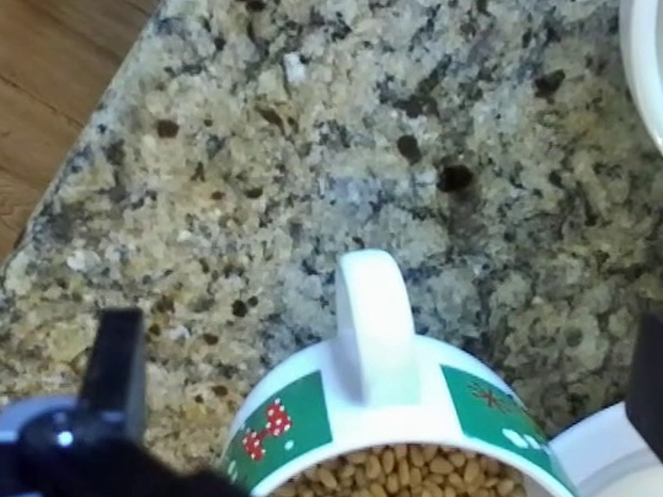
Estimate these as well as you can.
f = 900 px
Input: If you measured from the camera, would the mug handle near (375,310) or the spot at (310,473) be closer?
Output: The mug handle near (375,310)
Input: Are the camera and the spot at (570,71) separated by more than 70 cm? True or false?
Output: False
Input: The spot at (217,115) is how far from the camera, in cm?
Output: 30.9 cm
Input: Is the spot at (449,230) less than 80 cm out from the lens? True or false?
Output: True
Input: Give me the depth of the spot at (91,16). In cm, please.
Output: 111.1 cm
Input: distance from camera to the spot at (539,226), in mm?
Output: 335 mm
